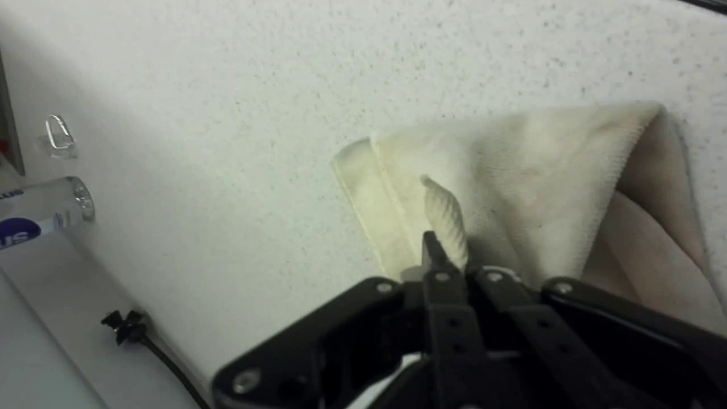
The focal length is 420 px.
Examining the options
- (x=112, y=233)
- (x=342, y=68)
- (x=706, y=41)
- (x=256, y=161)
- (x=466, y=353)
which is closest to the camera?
(x=466, y=353)

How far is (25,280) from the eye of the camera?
75.7 cm

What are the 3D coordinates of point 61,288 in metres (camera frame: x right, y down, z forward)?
(-0.539, 0.148, 0.741)

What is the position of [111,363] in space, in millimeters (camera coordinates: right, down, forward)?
(-407, 255, 671)

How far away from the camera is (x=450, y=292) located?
0.393 ft

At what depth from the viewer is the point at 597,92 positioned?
19.6cm

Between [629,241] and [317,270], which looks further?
[317,270]

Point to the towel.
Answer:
(539, 176)

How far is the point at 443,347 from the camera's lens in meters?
0.089

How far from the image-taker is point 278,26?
30.2cm

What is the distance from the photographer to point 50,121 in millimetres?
604

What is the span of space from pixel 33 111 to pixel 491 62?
0.709 m

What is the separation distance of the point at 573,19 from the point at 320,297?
0.283 metres

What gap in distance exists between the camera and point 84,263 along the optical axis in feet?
2.498

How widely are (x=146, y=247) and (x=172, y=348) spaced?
0.581ft

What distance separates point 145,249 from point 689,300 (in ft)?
1.924

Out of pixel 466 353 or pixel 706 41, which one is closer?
pixel 466 353

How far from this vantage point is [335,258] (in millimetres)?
343
